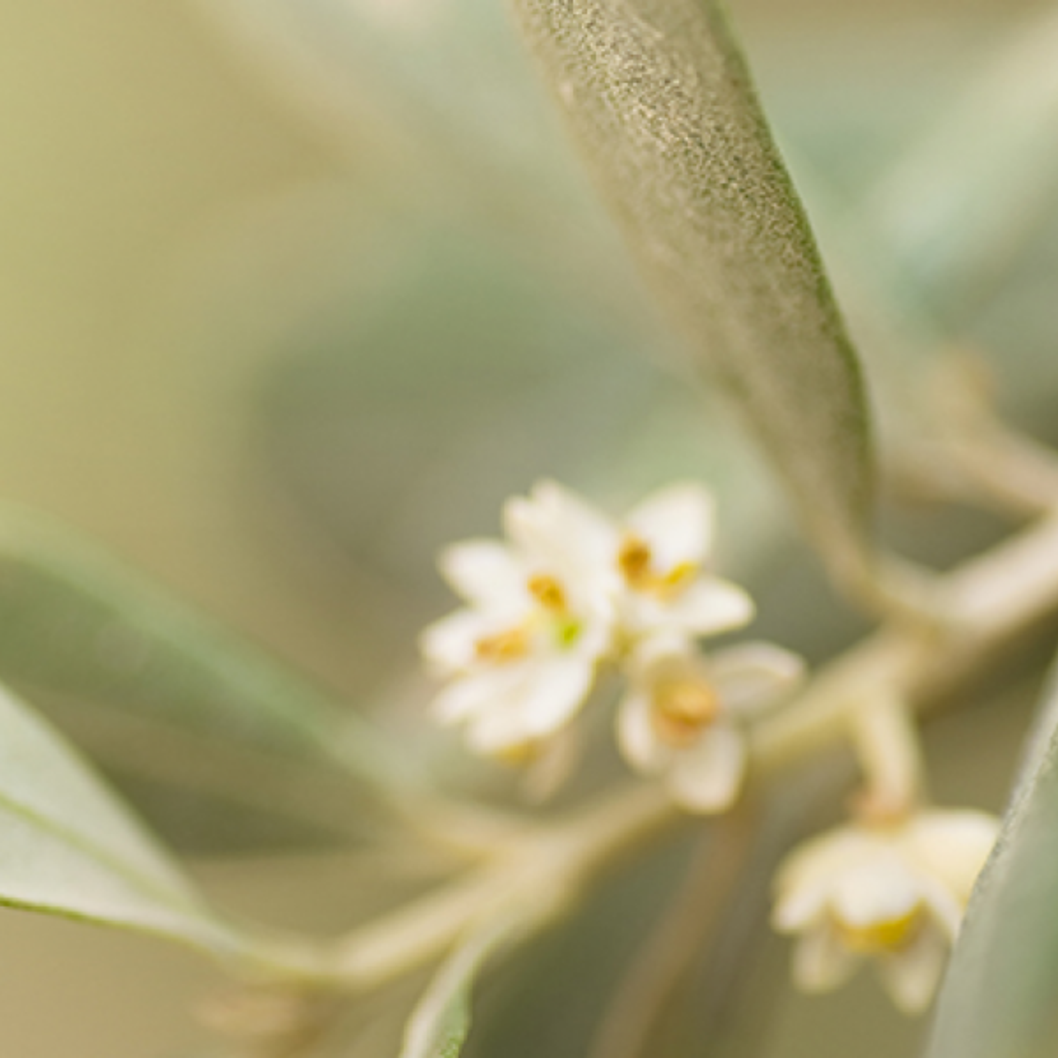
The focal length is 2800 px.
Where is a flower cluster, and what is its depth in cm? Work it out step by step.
Position in the image: (603, 625)
Endpoints: (438, 565), (776, 700)
Apparent span = √((776 − 438)² + (700 − 565)²) = 364 px
Real span ≈ 1.1 cm
Distance from the camera = focal length × real span ÷ apparent span = 2800 × 1.1 ÷ 364 = 8.5 cm
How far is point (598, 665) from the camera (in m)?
0.081
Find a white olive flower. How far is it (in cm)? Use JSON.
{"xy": [526, 625], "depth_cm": 8.3}
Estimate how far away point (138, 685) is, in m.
0.091
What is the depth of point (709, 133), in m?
0.068
